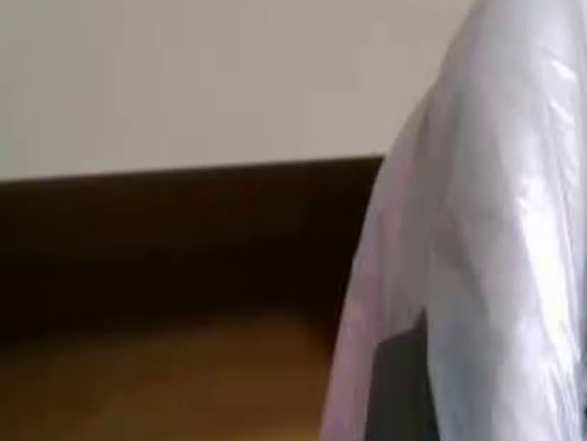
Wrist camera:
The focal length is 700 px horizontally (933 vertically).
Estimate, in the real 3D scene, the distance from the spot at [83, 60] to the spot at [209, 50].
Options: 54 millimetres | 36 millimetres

54 millimetres

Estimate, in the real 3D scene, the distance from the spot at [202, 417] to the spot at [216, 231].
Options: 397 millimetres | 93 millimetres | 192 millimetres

192 millimetres

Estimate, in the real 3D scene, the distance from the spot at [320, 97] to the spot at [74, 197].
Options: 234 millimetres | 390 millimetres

390 millimetres

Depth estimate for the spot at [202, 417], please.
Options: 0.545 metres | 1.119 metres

0.545 metres

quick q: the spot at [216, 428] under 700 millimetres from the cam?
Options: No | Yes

Yes

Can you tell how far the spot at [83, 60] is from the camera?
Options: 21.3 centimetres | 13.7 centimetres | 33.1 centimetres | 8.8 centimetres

33.1 centimetres

